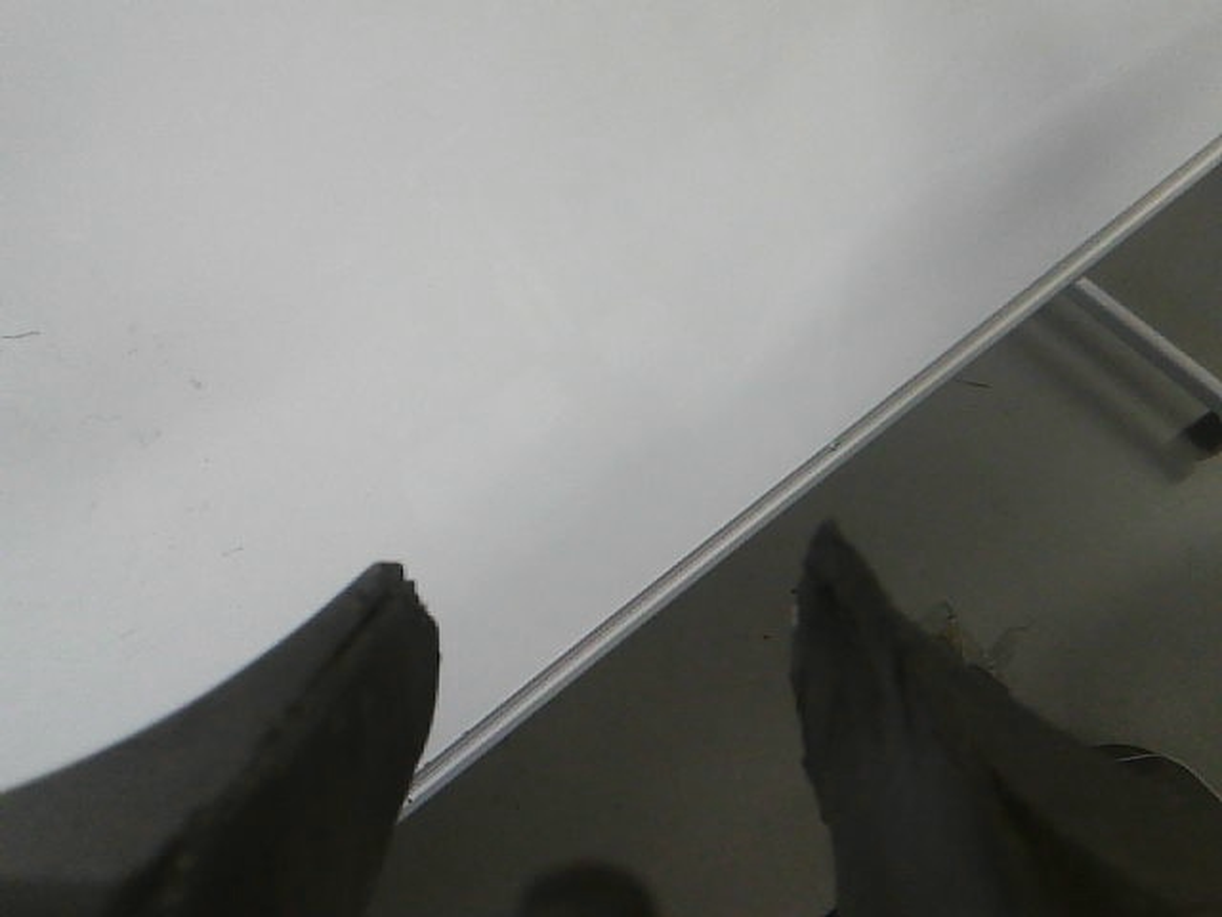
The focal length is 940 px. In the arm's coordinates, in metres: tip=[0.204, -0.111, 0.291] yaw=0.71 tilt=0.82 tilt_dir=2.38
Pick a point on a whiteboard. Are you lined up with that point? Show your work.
Whiteboard: pixel (482, 295)
Where the gripper would land if it went straight down: (676, 861)
Gap right in the picture ≈ -0.069 m
Gap up in the picture ≈ 0.188 m
Picture right, in the arm's axes = (cos(yaw), sin(yaw)) = (cos(0.71), sin(0.71)) = (0.758, 0.652)
Picture up, in the arm's axes = (-sin(yaw), cos(yaw)) = (-0.652, 0.758)
Move = gap right × picture right + gap up × picture up = -0.069 × (0.758, 0.652) + 0.188 × (-0.652, 0.758) = (-0.175, 0.098) m
Target = tip + move = (0.204, -0.111) + (-0.175, 0.098) = (0.029, -0.013) m
Length of the move = √((-0.175)² + 0.098²) = 0.201 m
Lined up (within 0.02 m)? 0.201 ≥ 0.02, so no
